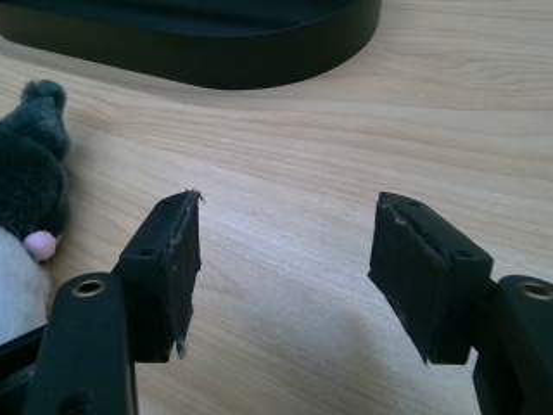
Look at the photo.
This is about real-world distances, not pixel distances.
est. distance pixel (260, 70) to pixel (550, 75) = 13.9cm
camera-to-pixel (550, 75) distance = 18.6cm
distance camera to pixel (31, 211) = 12.4cm
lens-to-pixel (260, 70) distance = 18.5cm
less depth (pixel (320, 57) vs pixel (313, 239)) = pixel (313, 239)
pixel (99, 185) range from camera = 16.3cm
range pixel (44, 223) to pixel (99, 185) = 3.8cm
